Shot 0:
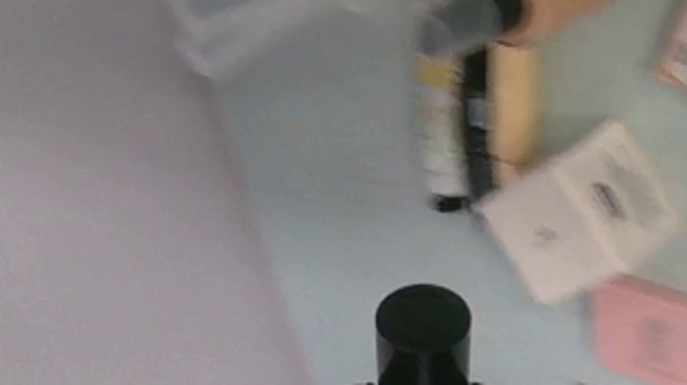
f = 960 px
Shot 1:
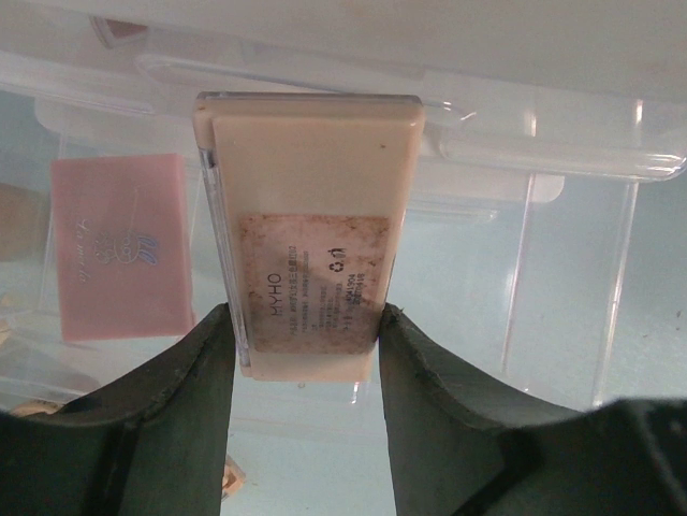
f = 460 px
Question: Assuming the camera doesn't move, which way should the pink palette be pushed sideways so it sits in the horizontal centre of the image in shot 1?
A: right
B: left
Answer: A

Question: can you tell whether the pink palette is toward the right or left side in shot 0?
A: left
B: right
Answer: B

